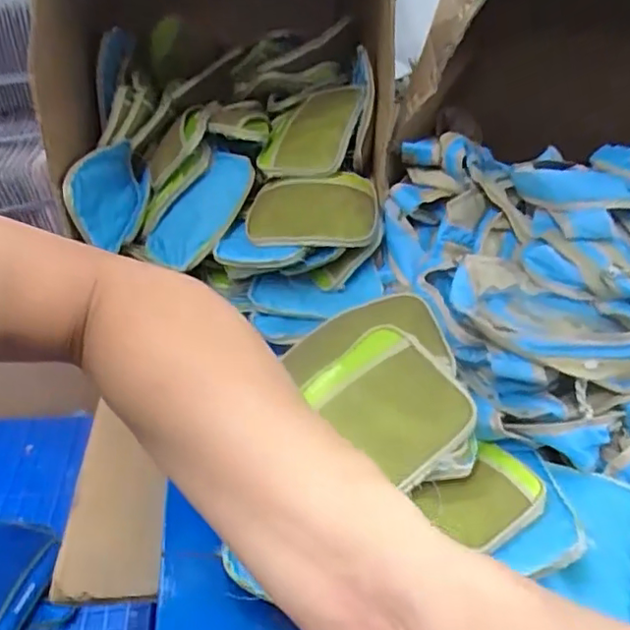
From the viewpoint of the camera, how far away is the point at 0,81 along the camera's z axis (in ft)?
3.593

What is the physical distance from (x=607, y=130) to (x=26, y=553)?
49.28 inches

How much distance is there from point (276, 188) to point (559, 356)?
44.8 cm

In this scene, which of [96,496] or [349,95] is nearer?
[96,496]

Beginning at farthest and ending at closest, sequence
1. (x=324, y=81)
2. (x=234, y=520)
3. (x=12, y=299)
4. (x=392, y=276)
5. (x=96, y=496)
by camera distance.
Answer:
(x=324, y=81)
(x=392, y=276)
(x=96, y=496)
(x=12, y=299)
(x=234, y=520)

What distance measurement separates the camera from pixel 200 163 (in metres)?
0.887

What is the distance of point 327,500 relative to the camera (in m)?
0.220

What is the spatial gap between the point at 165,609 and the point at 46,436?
67.9 cm

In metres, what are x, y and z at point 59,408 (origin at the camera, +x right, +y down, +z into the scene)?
(-0.566, 0.207, 1.312)

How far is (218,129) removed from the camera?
2.830 feet

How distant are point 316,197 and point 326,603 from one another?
0.694 metres

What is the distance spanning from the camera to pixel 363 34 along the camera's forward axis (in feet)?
3.003

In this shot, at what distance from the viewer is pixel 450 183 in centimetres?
80.4

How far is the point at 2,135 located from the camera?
108.4 centimetres

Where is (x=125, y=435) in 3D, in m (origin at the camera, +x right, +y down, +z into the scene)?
(-0.211, 0.134, 0.663)

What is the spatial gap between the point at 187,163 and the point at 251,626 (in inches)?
24.86

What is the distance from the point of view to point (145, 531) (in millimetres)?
591

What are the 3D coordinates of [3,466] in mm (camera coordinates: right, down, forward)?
(-565, 274, 1074)

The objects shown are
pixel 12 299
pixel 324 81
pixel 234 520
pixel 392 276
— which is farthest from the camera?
pixel 324 81

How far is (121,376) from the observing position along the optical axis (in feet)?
0.978

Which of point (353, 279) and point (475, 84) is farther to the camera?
point (475, 84)

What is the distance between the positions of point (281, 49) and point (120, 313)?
32.14 inches

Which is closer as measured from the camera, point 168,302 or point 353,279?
point 168,302
